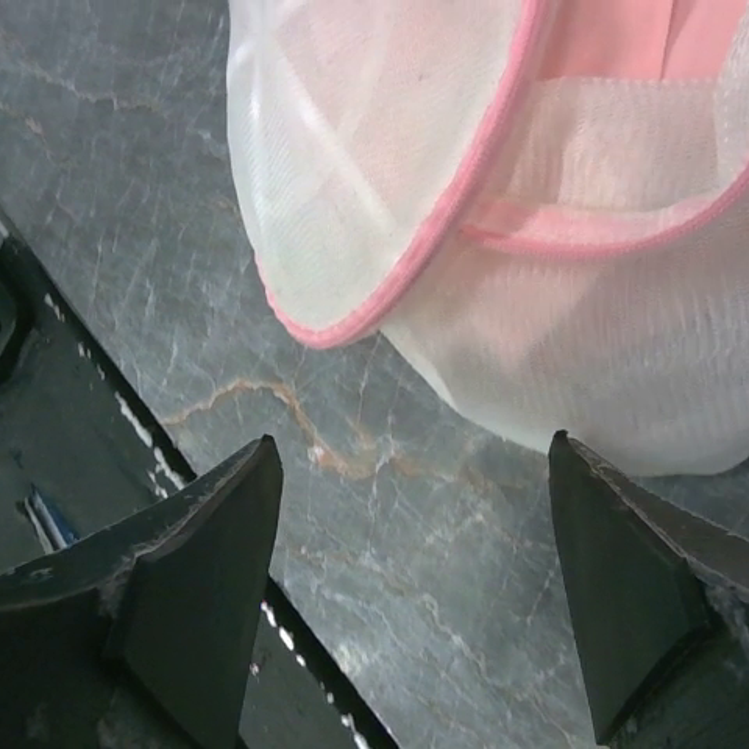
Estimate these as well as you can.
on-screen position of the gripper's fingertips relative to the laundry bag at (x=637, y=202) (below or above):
Below
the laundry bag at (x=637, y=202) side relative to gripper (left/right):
Right
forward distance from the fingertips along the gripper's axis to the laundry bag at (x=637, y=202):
0.020 m
